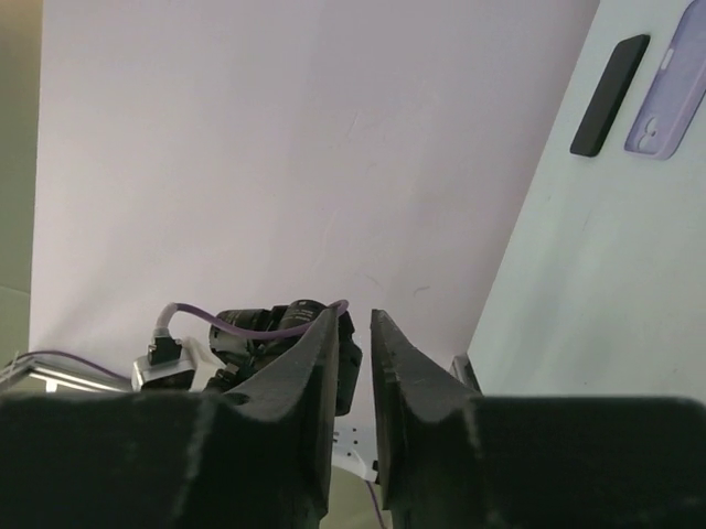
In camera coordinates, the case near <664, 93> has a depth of 427 millimeters.
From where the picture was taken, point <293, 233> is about 848 millimeters away.
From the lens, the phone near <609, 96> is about 535 millimeters away.
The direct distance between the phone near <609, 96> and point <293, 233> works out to 560 millimeters.
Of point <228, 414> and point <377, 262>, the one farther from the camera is point <377, 262>.
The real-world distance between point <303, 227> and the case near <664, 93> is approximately 594 millimeters.
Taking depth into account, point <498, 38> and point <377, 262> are 451 millimeters apart.
